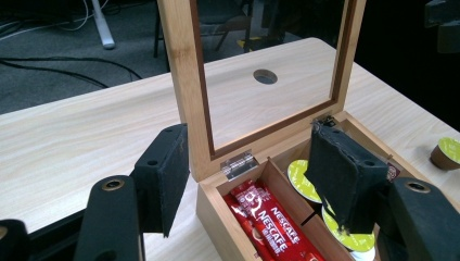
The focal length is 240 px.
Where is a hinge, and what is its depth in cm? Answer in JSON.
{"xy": [242, 163], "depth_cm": 24.4}
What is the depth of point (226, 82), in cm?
20.4
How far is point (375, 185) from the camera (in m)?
0.07
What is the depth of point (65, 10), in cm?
137.1
